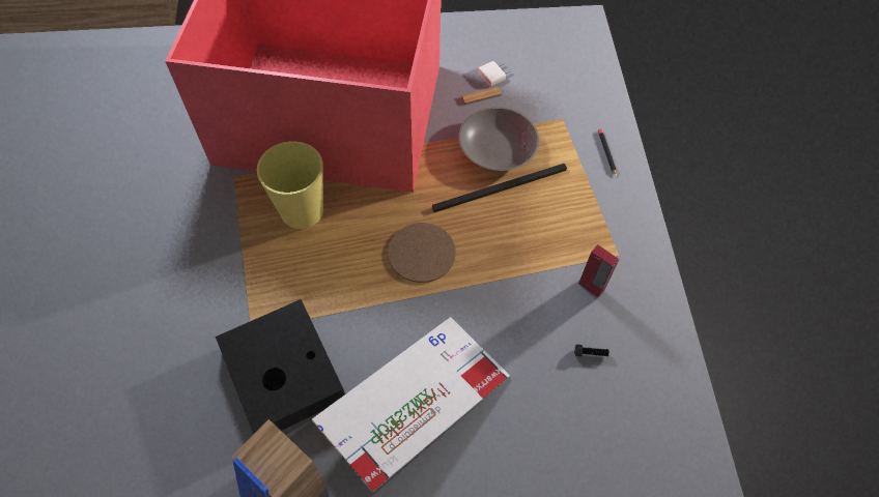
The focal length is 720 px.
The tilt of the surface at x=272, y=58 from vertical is 90 degrees.
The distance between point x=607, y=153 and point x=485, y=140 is 18.7 centimetres.
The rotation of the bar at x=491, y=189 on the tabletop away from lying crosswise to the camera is 21 degrees.
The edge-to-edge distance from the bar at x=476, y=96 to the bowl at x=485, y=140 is 4.1 centimetres.
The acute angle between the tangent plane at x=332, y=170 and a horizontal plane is 90 degrees.
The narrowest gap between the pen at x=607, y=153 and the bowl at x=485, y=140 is 10.2 centimetres.
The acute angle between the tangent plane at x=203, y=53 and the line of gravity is 0 degrees.
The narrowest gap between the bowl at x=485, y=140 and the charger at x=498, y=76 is 6.4 centimetres.
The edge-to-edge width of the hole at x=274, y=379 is 2.9 centimetres.
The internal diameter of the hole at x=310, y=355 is 1.2 centimetres.
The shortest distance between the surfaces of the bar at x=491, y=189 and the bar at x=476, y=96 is 16.2 centimetres.
